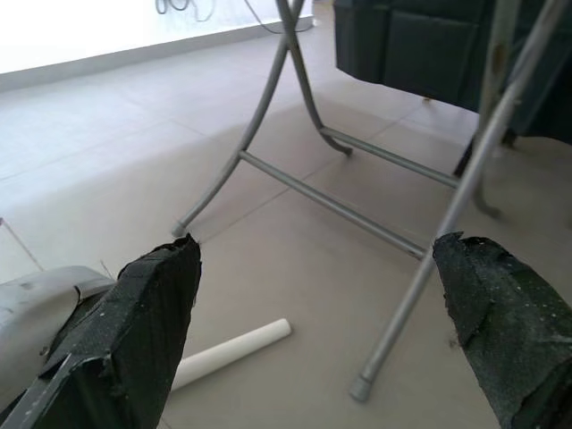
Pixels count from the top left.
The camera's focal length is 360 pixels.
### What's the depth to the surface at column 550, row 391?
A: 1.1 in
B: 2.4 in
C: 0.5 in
B: 2.4 in

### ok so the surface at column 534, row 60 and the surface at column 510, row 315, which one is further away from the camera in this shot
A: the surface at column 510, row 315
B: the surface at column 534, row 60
B: the surface at column 534, row 60

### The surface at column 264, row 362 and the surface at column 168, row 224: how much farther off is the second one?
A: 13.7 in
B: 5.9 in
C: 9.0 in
C: 9.0 in

